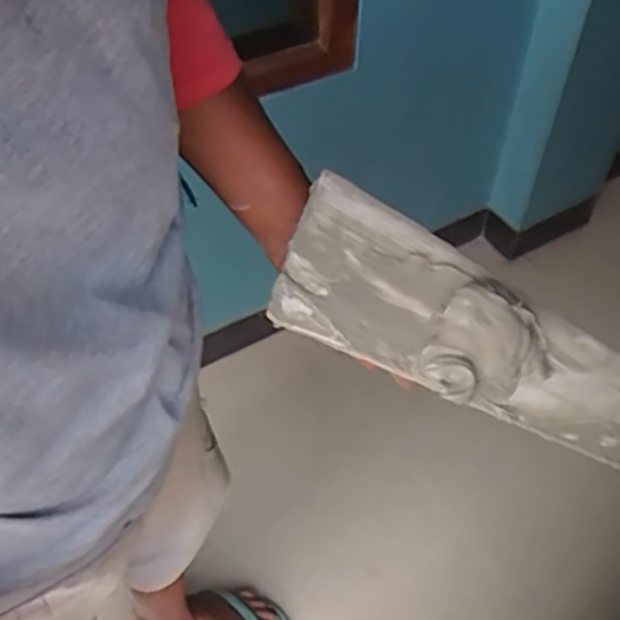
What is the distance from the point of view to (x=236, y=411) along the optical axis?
147.1 cm

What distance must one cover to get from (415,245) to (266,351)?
1.069 metres

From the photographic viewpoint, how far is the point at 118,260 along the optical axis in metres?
0.348

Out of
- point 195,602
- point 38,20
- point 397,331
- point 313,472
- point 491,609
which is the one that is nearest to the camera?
point 38,20

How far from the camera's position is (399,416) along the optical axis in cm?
147.8

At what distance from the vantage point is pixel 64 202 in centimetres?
28.2

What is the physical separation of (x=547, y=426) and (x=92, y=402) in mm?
304

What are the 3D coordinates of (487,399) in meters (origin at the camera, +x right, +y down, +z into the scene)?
(0.118, 0.060, 0.475)

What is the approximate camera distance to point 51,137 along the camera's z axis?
256 millimetres

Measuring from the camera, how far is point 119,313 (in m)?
0.348

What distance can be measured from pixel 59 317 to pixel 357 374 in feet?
4.032

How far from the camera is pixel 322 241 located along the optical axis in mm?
462

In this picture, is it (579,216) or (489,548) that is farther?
(579,216)

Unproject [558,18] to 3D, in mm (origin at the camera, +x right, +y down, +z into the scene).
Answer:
(538, -632, 1534)

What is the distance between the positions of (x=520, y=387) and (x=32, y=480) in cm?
31.4

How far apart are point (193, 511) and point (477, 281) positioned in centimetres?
52.6

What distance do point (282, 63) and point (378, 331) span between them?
900mm

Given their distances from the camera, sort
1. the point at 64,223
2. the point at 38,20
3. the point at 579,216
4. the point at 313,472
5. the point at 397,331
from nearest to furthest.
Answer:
the point at 38,20 → the point at 64,223 → the point at 397,331 → the point at 313,472 → the point at 579,216

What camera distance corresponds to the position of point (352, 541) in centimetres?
136.3

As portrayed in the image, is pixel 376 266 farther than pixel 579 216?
No

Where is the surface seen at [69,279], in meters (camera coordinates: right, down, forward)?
(-0.108, -0.014, 0.323)

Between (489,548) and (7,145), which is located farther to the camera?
(489,548)

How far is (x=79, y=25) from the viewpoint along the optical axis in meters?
0.256
